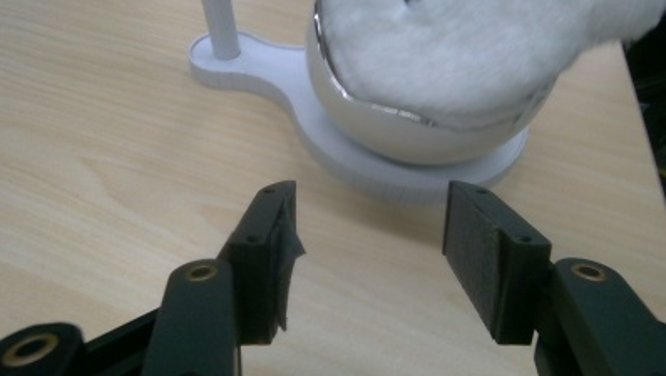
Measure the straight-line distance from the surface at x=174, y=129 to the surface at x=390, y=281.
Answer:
6.7 inches
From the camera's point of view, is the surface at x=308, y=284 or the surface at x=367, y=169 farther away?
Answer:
The surface at x=367, y=169
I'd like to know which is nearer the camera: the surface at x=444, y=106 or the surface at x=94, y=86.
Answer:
The surface at x=444, y=106
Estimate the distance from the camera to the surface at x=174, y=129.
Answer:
9.6 inches
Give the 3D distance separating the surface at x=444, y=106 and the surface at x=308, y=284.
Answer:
4.3 inches
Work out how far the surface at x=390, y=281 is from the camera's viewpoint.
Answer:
7.5 inches
